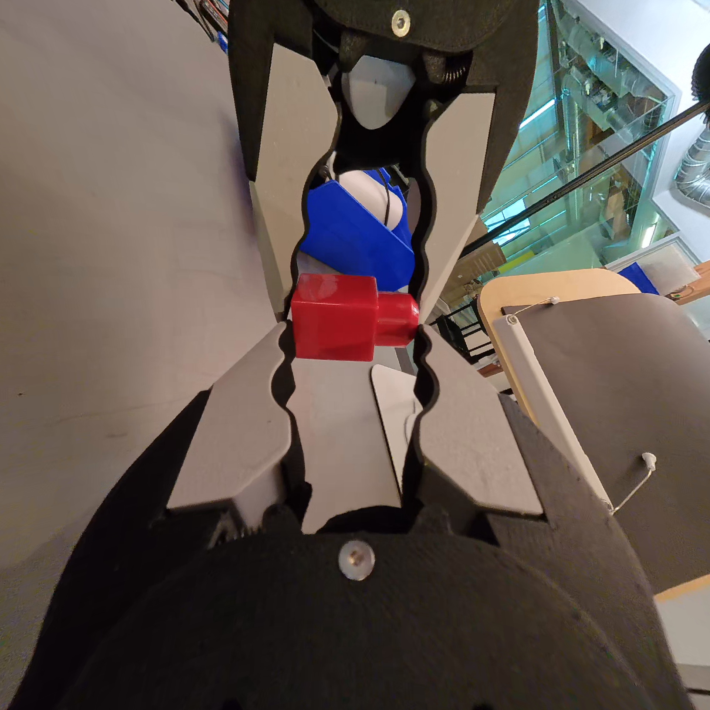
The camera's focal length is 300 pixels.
### Find which of the blue bin located at (345, 238) and the point at (626, 127) lies farther from the camera. Reply in plain English.
I think the point at (626, 127).

### Find which of the point at (251, 702) and the point at (645, 269) lies farther from the camera. Reply in plain English.
I think the point at (645, 269).

### Find which of the point at (630, 138) and the point at (201, 211) lies farther from the camera. Reply in plain English.
I think the point at (630, 138).

### Find which of the point at (615, 172) and the point at (651, 123) lies farther from the camera. Reply in plain English.
I think the point at (615, 172).

